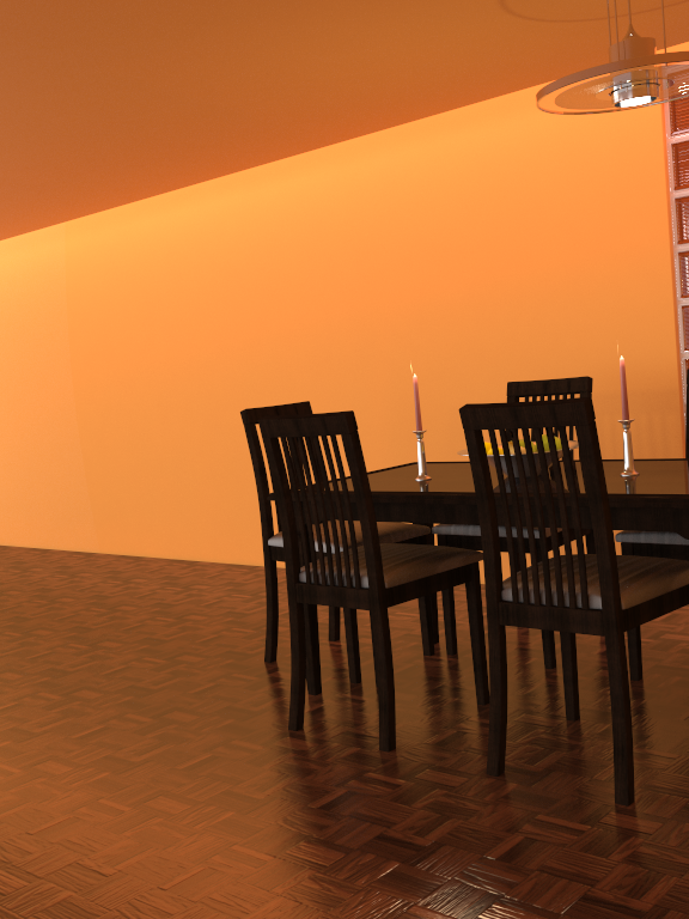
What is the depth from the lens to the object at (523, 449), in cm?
276.5
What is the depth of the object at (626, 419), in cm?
255.8
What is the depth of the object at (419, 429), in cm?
288.3
